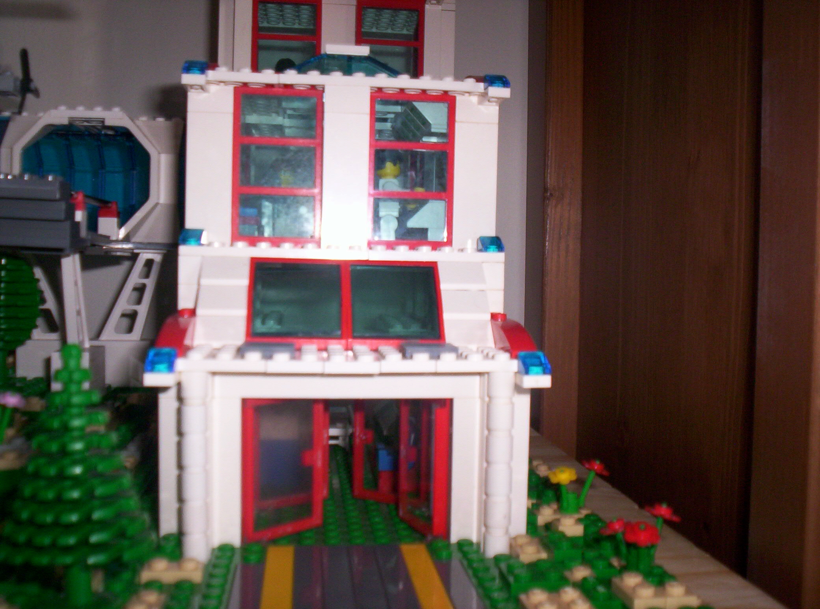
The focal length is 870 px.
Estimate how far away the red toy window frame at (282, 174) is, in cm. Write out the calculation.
Endpoints: (278, 87), (275, 244)
True span ~ 5.7 cm
Span in the image = sqrt((278 - 275)**2 + (244 - 87)**2) = 157 px
Distance = focal length * true span / span in the image = 870 * 5.7 / 157 = 31.6 cm
